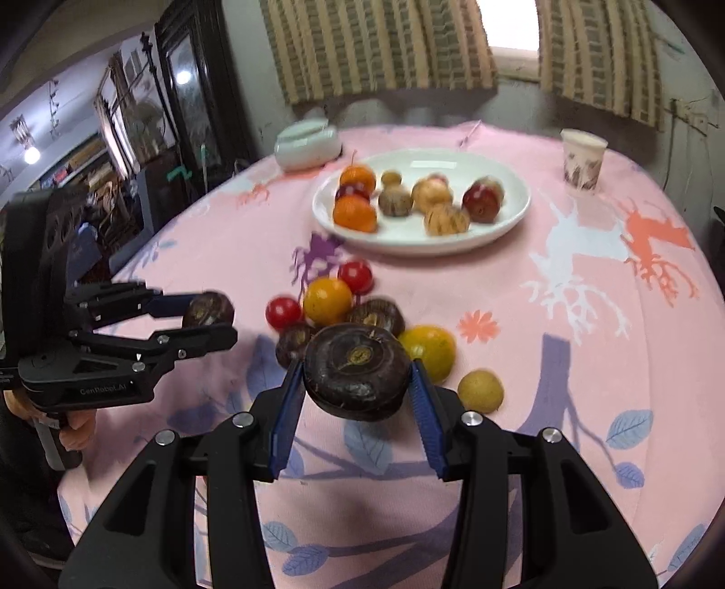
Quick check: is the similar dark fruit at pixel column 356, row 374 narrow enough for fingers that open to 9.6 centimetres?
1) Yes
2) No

1) Yes

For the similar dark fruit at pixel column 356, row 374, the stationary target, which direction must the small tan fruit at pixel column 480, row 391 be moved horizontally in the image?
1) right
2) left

2) left

